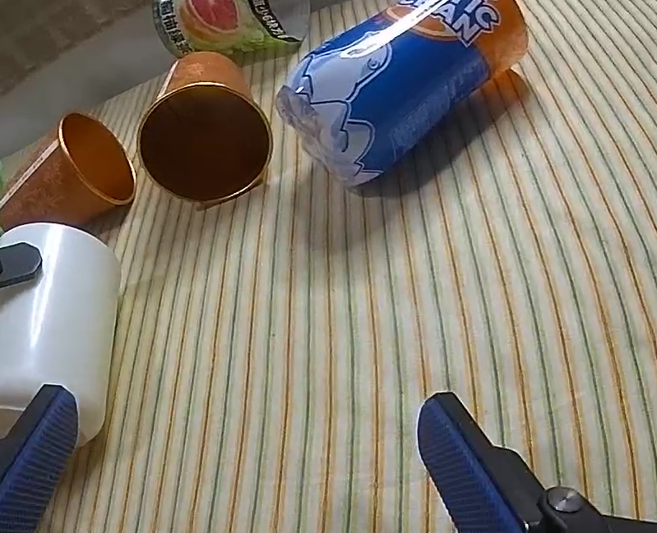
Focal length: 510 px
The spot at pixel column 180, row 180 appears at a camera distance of 10.7 inches.
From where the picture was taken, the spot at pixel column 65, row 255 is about 8.3 inches away.
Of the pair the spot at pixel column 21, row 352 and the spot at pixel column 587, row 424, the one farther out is the spot at pixel column 21, row 352.
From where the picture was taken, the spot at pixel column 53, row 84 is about 16.5 inches away.
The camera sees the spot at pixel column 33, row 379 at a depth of 6.9 inches.
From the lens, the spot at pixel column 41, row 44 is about 14.9 inches away.
